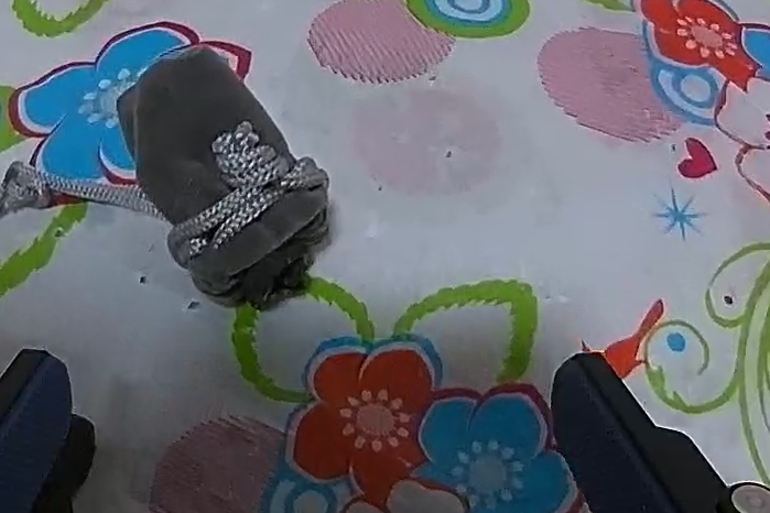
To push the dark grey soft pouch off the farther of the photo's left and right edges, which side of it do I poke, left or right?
Left
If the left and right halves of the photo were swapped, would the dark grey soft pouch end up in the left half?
No
